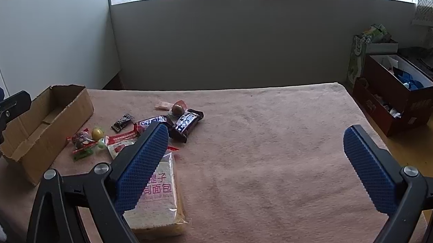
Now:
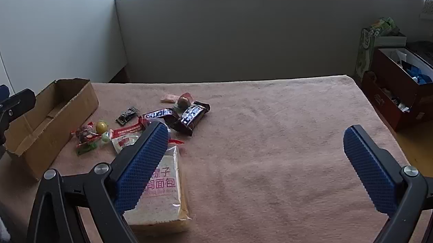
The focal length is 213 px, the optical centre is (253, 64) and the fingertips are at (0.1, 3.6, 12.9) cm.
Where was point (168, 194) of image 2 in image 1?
[165, 199]
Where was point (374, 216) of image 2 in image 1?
[365, 219]
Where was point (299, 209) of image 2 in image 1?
[291, 213]
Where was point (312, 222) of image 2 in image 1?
[305, 225]
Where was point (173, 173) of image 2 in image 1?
[168, 179]
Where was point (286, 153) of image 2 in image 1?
[278, 159]
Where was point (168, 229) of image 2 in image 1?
[165, 232]
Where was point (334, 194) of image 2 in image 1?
[325, 197]
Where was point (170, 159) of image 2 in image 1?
[166, 165]
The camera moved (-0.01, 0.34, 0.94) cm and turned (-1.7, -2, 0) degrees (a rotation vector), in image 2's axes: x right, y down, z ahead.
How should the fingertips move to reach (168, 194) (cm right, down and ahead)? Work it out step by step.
In image 1: (165, 199)
Lens distortion: too large to triangulate
Depth ~ 18.5 cm
Right of the camera ~ -9.2 cm
Down from the camera ~ 14.2 cm
Offset = (right, down, depth) - fingertips = (-9.2, 14.2, 18.5) - (0.1, 3.6, 12.9) = (-9.3, 10.6, 5.6) cm
Between the fingers? no
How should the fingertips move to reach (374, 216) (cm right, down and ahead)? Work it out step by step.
In image 1: (365, 219)
Lens distortion: too large to triangulate
Depth ~ 17.1 cm
Right of the camera ~ 14.3 cm
Down from the camera ~ 18.0 cm
Offset = (right, down, depth) - fingertips = (14.3, 18.0, 17.1) - (0.1, 3.6, 12.9) = (14.2, 14.4, 4.2) cm
Between the fingers? no
